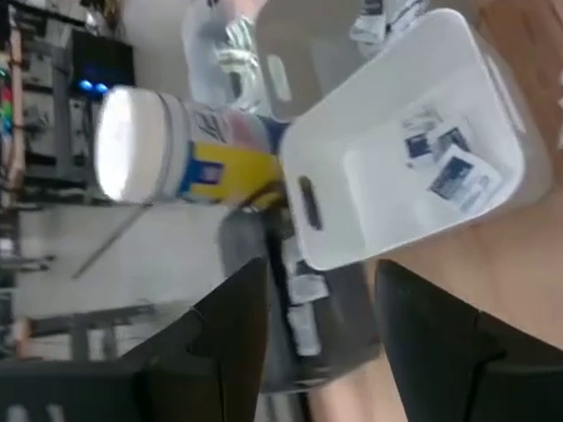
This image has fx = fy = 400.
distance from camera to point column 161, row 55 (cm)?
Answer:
298.4 centimeters
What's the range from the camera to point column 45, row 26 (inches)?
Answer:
148.8 inches
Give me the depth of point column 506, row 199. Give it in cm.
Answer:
22.5 centimeters
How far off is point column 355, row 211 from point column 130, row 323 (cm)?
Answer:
304.6 centimeters
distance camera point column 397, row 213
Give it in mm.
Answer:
365 millimeters
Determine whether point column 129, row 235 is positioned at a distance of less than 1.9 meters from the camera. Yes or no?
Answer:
no
